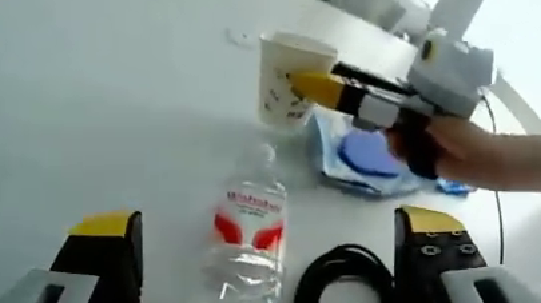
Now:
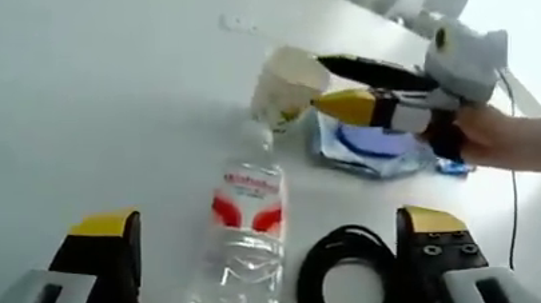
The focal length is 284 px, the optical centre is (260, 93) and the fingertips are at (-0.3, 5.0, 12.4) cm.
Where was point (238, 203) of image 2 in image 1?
[239, 221]
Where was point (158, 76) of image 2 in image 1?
[163, 88]
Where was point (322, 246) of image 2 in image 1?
[320, 263]
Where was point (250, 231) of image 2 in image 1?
[251, 248]
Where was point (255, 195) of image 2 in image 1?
[257, 213]
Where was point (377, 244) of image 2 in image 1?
[374, 263]
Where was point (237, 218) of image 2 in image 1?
[238, 235]
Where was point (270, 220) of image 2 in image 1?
[270, 238]
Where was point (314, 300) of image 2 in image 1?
out of view
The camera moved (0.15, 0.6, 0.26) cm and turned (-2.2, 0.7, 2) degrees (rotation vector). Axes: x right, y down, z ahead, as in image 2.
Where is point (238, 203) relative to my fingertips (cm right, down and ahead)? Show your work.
Match in image 1: (239, 221)
Lens distortion: small
With the camera's turn undone = (239, 221) rotated by (2.2, -0.7, -2) degrees = (240, 209)
Disparity in y = 209 - 203 = 6 px, too small to triangulate
Estimated depth ≈ 16.4 cm
Right of the camera ≈ -1.3 cm
Down from the camera ≈ 6.7 cm
From the fingertips = (right, down, depth) - fingertips = (-1.3, 6.7, 16.4) - (-0.3, 5.0, 12.4) = (-1.0, 1.7, 4.0) cm
Between the fingers? no
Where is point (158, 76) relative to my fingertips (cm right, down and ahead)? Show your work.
Match in image 1: (163, 88)
Lens distortion: small
With the camera's turn undone = (163, 88) rotated by (2.2, -0.7, -2) degrees = (159, 81)
Disparity in y = 81 - 76 = 5 px, too small to triangulate
Estimated depth ≈ 31.2 cm
Right of the camera ≈ -11.8 cm
Down from the camera ≈ -1.9 cm
From the fingertips = (right, down, depth) - fingertips = (-11.8, -1.9, 31.2) - (-0.3, 5.0, 12.4) = (-11.5, -6.9, 18.8) cm
Between the fingers? no
